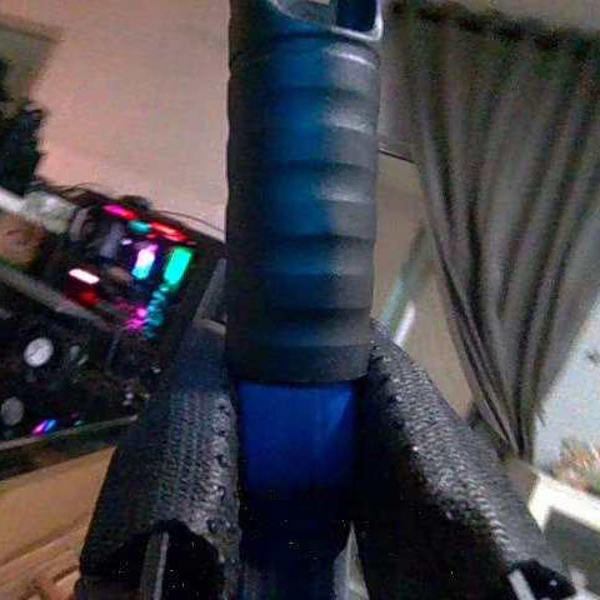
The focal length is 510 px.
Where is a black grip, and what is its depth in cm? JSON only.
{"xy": [303, 55], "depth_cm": 6.6}
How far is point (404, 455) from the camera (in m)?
0.06
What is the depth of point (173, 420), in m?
0.06
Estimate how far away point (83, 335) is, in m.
1.03
